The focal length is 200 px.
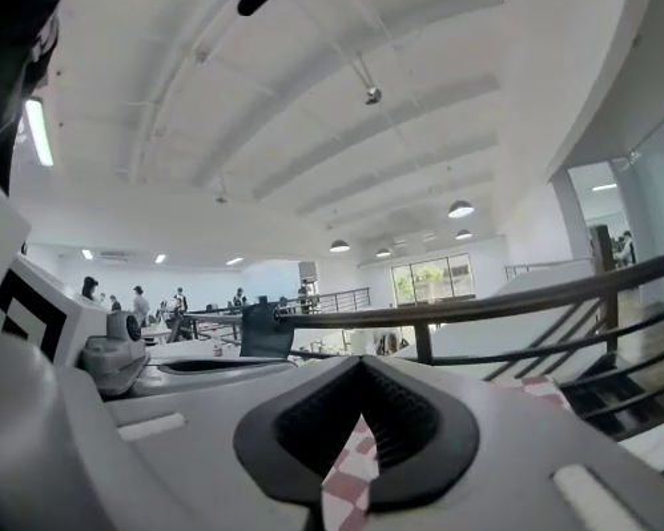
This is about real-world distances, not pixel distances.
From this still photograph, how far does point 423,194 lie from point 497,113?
241.1 cm

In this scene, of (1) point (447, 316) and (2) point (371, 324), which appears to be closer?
(1) point (447, 316)

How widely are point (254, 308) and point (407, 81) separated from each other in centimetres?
308.5

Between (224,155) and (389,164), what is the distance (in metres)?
3.08

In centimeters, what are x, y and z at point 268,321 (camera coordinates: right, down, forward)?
(-36.4, 31.6, 112.3)

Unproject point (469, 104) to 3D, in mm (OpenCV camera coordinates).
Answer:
(2000, -2459, 2069)

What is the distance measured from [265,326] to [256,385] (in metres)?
1.14

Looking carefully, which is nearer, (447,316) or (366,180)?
(447,316)

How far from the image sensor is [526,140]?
167.0 cm

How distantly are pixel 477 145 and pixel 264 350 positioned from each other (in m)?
4.49

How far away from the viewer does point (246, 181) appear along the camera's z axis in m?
3.90

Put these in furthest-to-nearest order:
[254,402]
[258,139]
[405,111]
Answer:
[258,139], [405,111], [254,402]

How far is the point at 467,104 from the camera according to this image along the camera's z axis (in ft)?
6.83

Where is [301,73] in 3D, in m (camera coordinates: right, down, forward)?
(-0.441, -2.202, 1.788)

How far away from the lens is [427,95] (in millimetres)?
2086

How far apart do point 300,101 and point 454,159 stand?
300.6 centimetres

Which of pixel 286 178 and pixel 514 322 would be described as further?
pixel 286 178

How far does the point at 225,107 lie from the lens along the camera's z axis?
2118mm

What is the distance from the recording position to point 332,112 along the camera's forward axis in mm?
2504

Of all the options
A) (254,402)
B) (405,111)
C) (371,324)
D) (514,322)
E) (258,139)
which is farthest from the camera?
(258,139)

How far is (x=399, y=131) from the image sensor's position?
2.78m

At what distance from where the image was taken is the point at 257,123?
246.1 centimetres

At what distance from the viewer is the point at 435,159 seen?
10.935 ft
